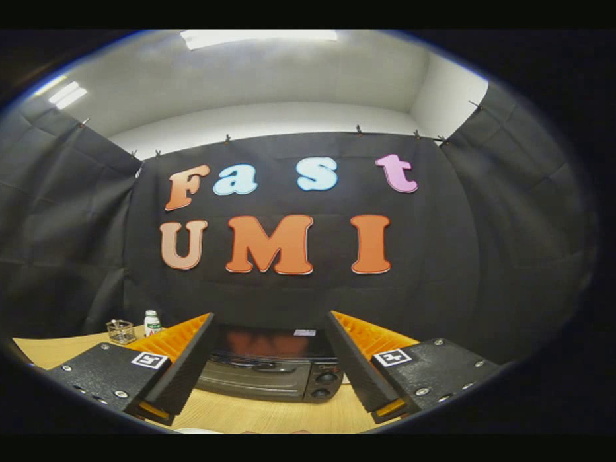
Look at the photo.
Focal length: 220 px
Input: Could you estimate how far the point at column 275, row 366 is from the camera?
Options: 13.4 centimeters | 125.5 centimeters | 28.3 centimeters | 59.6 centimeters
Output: 28.3 centimeters
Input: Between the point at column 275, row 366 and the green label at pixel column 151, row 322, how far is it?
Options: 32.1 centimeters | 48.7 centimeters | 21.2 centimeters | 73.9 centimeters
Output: 48.7 centimeters
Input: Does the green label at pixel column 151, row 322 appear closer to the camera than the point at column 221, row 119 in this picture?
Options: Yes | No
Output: Yes
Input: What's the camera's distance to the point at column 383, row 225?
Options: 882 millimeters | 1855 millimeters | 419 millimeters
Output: 882 millimeters
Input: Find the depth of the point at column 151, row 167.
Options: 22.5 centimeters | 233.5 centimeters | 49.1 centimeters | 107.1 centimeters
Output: 107.1 centimeters
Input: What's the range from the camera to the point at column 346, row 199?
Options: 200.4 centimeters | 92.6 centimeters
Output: 92.6 centimeters
